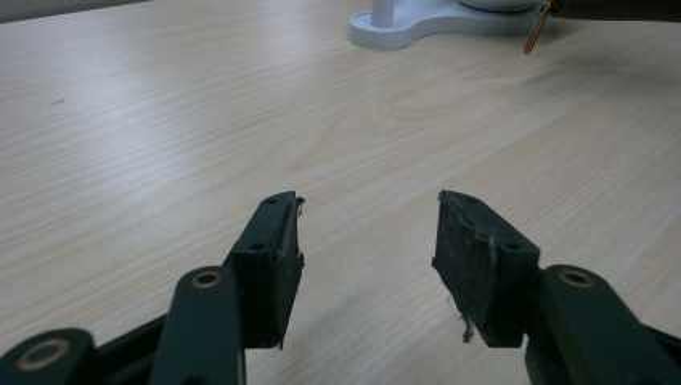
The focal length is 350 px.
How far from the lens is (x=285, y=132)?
0.684ft

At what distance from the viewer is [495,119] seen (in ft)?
0.73

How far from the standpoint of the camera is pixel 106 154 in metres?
0.19

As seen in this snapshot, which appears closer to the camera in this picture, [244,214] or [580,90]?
[244,214]

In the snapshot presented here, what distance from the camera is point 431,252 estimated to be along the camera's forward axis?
0.15 metres

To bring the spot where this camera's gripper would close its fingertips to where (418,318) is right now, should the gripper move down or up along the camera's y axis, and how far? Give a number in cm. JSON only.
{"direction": "down", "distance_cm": 3.8}

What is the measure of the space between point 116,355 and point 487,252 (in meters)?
0.07

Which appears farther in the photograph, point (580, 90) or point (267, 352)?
point (580, 90)

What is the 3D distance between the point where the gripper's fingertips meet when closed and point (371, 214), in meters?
0.05

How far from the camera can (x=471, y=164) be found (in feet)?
0.62

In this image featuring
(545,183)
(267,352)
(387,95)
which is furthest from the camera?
(387,95)

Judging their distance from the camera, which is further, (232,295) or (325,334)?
(325,334)

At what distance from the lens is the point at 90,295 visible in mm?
129

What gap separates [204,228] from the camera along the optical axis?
15.4cm

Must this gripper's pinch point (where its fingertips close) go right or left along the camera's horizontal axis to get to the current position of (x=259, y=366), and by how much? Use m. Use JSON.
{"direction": "left", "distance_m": 0.036}

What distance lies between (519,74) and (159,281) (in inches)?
11.03

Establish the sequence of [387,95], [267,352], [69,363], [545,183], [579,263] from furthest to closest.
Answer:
[387,95], [545,183], [579,263], [267,352], [69,363]

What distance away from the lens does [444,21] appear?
32.3cm

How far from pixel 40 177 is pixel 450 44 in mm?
312

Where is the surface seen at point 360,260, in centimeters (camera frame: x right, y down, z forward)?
(0.8, 2.8, 14.4)

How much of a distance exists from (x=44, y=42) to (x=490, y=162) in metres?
0.37

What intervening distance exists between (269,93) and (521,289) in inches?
8.32

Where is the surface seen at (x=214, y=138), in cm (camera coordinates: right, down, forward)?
(-7.3, -3.1, 20.2)

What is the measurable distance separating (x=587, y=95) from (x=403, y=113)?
13.9 centimetres

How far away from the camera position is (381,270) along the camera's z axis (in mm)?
140

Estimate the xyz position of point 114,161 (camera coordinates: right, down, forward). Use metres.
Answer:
(-0.121, -0.017, 0.185)

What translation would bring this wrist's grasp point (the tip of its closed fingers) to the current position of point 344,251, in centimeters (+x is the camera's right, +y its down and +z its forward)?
(-0.8, 1.7, 3.3)
